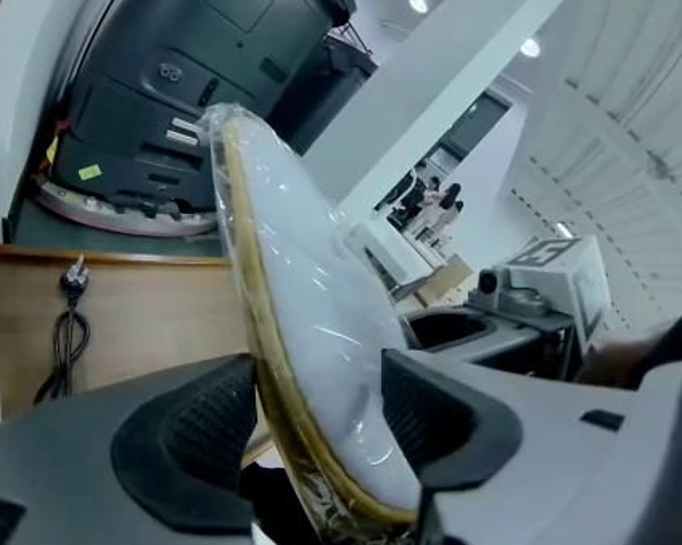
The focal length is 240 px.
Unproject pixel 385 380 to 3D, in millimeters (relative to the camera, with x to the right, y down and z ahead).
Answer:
(18, 44, 97)

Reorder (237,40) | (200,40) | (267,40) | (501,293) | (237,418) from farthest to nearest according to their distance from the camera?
(267,40), (237,40), (200,40), (501,293), (237,418)

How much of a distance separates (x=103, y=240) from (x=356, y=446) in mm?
859

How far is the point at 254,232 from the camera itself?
0.325 feet

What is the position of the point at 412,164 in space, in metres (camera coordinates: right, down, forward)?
(0.255, -0.370, 0.779)

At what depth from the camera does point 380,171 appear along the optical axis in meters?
0.692

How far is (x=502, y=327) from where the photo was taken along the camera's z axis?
0.481 ft

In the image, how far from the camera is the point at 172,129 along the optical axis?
499mm

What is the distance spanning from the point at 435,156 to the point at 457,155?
56.7 centimetres

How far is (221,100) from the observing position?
1.729 feet

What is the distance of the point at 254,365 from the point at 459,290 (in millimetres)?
5586

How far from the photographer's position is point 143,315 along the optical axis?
246 millimetres

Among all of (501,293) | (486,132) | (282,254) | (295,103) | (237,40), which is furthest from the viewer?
(486,132)

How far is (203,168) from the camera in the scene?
67.4cm

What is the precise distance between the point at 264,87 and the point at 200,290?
0.642 metres

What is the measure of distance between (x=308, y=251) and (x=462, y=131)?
6.624 meters

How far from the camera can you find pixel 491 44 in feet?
1.537

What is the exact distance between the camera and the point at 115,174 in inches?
18.65

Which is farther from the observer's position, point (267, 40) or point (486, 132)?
point (486, 132)

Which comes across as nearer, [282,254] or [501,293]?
[282,254]

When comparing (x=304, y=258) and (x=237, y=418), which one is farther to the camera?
(x=304, y=258)

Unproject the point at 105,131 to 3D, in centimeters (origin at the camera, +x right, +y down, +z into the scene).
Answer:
(-58.6, -33.7, 37.7)

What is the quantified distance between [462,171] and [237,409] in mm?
6061
